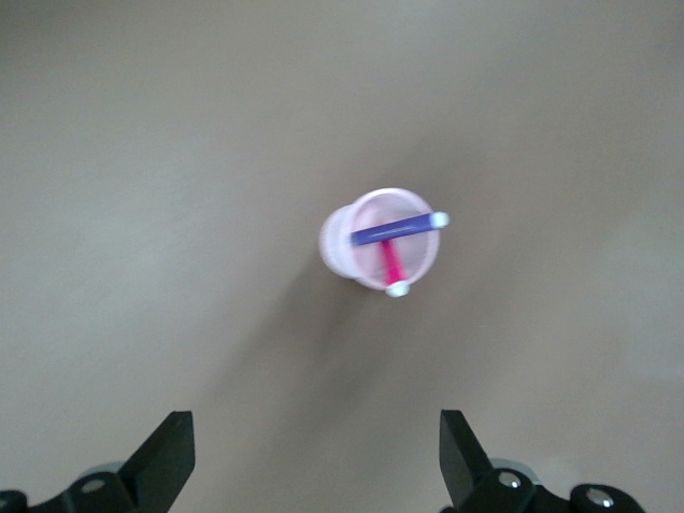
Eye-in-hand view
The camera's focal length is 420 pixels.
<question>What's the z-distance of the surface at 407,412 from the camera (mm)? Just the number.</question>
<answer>494</answer>
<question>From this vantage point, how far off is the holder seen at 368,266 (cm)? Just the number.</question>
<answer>39.3</answer>
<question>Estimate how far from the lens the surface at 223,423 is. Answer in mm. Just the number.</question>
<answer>436</answer>
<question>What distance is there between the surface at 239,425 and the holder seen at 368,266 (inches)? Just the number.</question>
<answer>8.8</answer>
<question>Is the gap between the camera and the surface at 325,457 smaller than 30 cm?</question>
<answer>No</answer>
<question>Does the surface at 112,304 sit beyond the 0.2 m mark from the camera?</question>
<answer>Yes</answer>
